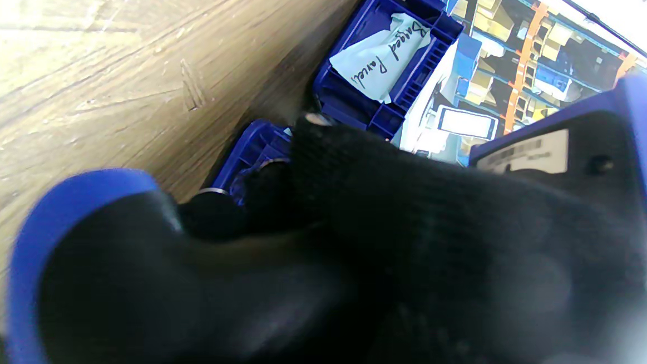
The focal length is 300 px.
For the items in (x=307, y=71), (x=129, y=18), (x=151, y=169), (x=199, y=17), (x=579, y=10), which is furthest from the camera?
(x=579, y=10)

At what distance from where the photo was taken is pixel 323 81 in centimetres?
41.6

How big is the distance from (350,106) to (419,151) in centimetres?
33.1

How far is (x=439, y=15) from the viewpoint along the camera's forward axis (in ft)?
1.34

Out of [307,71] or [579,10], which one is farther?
[579,10]

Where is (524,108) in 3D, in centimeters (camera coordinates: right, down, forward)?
(53.4, -19.4, 79.2)

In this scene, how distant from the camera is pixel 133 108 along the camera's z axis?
6.92 inches

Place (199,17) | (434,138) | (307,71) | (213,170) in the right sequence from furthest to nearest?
(434,138)
(307,71)
(213,170)
(199,17)

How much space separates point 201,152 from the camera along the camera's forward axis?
0.28 meters

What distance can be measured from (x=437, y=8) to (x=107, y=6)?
0.41 m

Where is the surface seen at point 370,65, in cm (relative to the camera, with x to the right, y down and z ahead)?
(6.5, -16.0, 41.5)

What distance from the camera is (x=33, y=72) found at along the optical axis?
118 millimetres

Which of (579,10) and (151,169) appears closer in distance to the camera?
(151,169)

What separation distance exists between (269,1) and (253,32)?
2.6 centimetres

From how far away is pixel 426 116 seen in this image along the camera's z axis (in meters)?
0.74

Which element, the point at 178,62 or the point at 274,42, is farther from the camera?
the point at 274,42

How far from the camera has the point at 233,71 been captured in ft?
0.80

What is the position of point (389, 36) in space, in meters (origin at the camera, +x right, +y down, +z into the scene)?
(0.092, -0.203, 0.419)

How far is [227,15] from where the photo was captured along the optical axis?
20.0 cm

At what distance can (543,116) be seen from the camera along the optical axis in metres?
0.79

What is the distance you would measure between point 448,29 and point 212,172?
360 millimetres

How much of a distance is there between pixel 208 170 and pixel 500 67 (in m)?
0.89

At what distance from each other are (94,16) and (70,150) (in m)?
0.07
